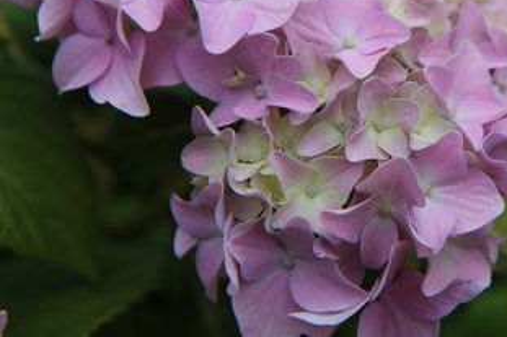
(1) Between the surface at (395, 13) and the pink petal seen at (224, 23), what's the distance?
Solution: ~0.049m.
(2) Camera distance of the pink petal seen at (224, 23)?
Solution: ~0.473m.
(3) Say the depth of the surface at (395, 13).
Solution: ~0.493m.
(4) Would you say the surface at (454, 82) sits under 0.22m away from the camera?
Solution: No.
